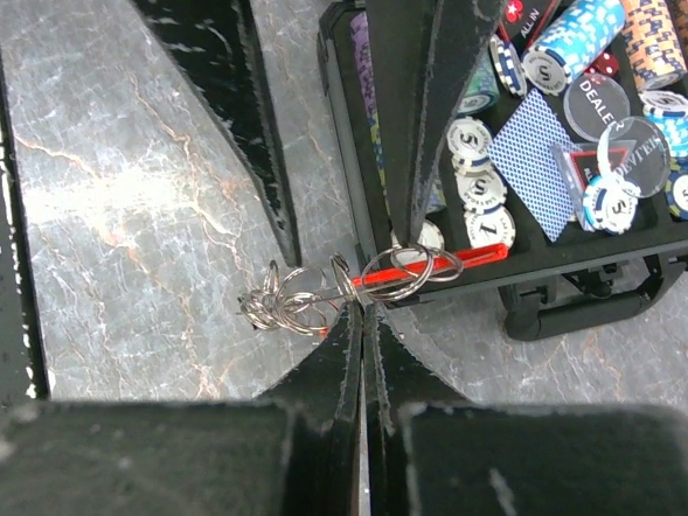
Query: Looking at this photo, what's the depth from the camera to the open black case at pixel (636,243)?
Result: roughly 0.344 m
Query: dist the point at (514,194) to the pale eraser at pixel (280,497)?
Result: pale eraser not visible
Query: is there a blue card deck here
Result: yep
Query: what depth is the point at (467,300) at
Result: roughly 0.384 m
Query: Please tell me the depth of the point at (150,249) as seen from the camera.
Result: roughly 0.356 m
